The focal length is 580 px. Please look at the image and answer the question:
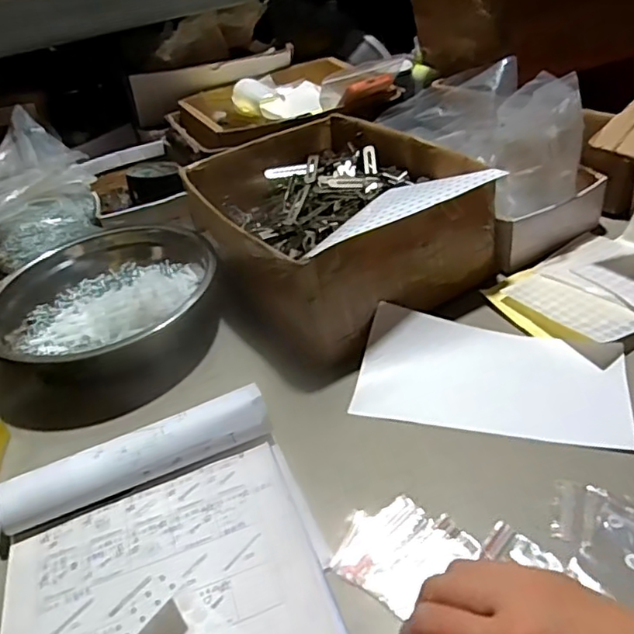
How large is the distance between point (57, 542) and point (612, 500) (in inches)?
16.05

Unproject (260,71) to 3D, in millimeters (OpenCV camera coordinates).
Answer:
(-96, -417, 964)

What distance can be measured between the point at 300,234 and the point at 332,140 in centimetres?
18.3

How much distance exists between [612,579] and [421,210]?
1.077ft

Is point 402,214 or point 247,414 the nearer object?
point 247,414

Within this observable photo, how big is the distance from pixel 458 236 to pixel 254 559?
0.368 metres

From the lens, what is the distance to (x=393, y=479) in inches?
18.03

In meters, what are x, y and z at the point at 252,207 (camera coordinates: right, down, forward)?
(-0.088, -0.149, 0.782)

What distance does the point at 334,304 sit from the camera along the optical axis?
0.542 meters

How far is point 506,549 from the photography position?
0.406 m

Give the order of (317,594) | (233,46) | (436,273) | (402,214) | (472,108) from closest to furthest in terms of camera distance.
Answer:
1. (317,594)
2. (402,214)
3. (436,273)
4. (472,108)
5. (233,46)

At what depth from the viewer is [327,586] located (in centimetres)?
39.7

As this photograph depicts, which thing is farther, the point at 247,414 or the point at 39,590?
the point at 247,414

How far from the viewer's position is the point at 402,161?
2.348 feet

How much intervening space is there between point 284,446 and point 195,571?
0.125 meters

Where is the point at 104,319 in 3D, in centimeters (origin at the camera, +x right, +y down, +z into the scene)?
(-22.7, 0.2, 61.7)

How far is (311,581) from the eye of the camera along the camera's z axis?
0.400m

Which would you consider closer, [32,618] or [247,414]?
[32,618]

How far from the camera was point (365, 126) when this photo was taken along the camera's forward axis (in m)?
0.740

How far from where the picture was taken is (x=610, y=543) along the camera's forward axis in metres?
0.403

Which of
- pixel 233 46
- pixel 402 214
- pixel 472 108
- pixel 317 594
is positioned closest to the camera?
pixel 317 594

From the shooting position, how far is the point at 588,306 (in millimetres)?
566

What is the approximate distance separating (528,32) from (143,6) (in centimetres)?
55.8
